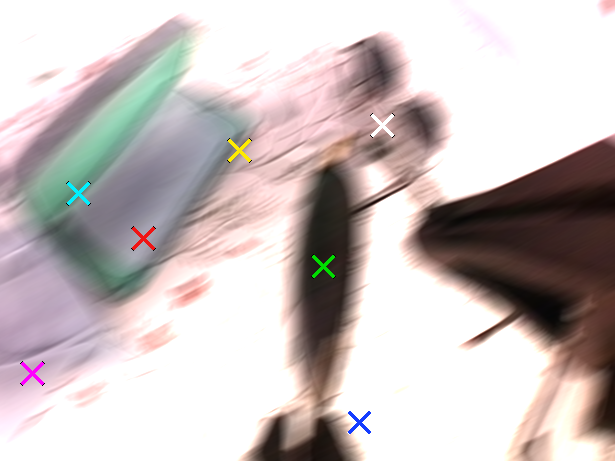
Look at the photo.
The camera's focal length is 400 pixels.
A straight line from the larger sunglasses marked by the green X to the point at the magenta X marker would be 20.6 centimeters long.
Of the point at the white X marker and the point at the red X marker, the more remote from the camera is the point at the white X marker.
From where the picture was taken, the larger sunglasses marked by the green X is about 8.9 centimeters away.
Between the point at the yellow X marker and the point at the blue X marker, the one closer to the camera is the point at the blue X marker.
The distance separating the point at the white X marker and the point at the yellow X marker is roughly 14.6 centimeters.
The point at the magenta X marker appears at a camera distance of 18.5 centimeters.
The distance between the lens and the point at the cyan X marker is 21.4 centimeters.
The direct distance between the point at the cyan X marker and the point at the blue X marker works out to 23.8 centimeters.
